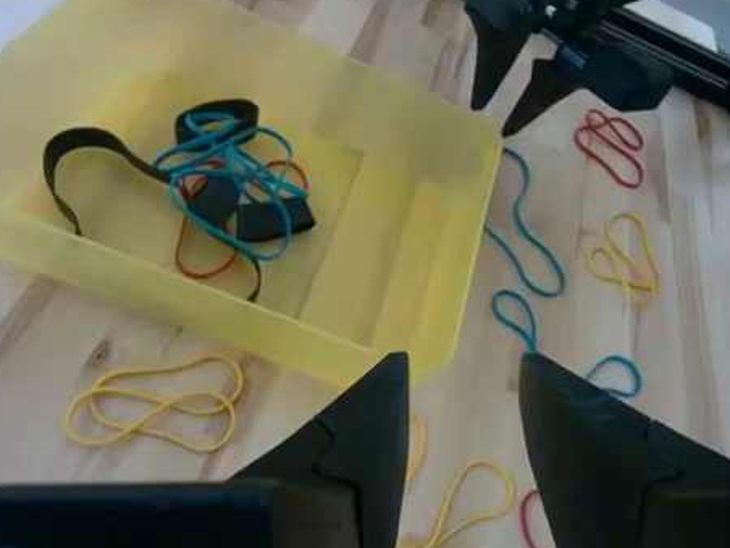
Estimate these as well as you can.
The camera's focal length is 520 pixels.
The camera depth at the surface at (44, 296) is 0.280 m.
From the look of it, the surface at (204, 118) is 0.343 m from the camera.
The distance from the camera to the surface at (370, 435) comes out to 0.069 m.
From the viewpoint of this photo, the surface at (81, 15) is 0.307 m away.
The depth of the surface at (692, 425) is 0.329 m.
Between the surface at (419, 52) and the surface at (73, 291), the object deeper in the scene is the surface at (419, 52).
